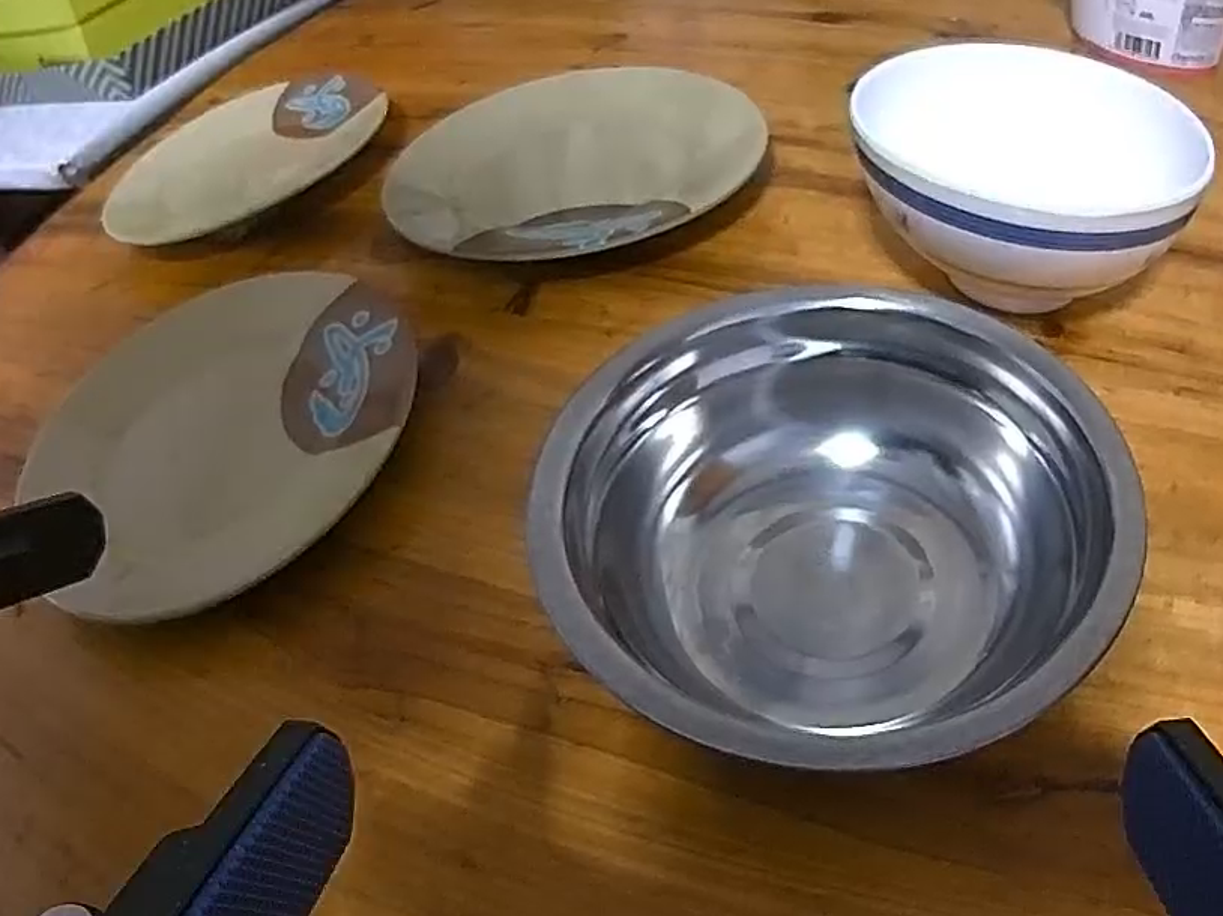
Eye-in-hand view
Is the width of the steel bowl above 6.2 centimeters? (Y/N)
Y
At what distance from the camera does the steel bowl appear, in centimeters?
22.7 centimeters
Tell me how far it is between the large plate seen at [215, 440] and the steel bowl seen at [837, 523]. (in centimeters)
19.7 centimeters
